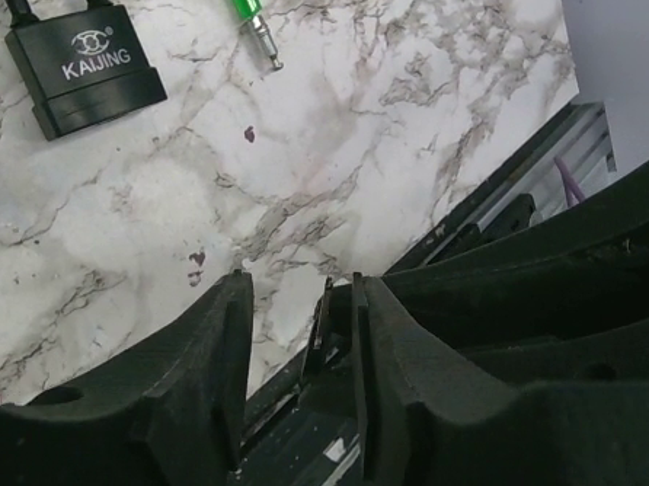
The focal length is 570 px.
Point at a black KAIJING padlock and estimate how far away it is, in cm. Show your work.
Pixel: (83, 66)
Edges: (7, 46), (112, 4)
Apparent size = sqrt((112 - 7)^2 + (46 - 4)^2) = 113 px
Actual size ≈ 4.8 cm
Depth = focal length * actual size / apparent size = 570 * 4.8 / 113 = 24.2 cm
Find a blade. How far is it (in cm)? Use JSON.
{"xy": [322, 323], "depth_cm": 17.9}
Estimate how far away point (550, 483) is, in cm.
3.3
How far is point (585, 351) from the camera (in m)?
0.136
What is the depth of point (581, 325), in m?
0.177
